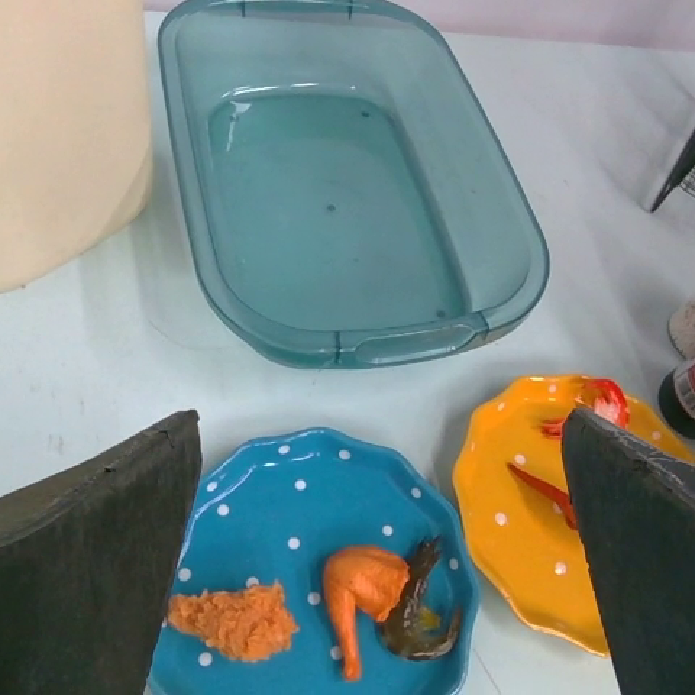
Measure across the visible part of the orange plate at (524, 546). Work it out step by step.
True size ≈ 16.9 cm
Edge pixels: (517, 381), (535, 629)
Apparent size = sqrt((535 - 517)^2 + (629 - 381)^2) = 249 px
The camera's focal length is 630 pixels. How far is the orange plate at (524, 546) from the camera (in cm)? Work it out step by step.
Distance = focal length * true size / apparent size = 630 * 16.9 / 249 = 42.8 cm
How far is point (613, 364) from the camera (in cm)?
52.3
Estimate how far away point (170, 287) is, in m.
0.471
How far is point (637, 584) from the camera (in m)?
0.105
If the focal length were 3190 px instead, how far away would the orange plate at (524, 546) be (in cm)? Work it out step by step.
Distance = focal length * true size / apparent size = 3190 * 16.9 / 249 = 216.5 cm
